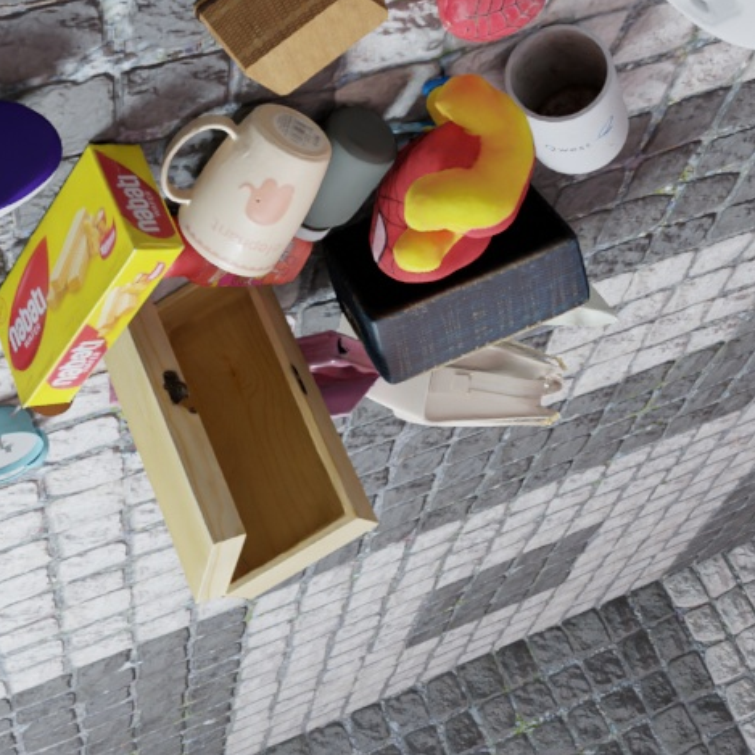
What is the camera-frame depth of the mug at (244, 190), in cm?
105.2
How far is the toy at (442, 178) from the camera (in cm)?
110.5
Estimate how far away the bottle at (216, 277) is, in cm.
114.1
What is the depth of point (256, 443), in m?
1.081
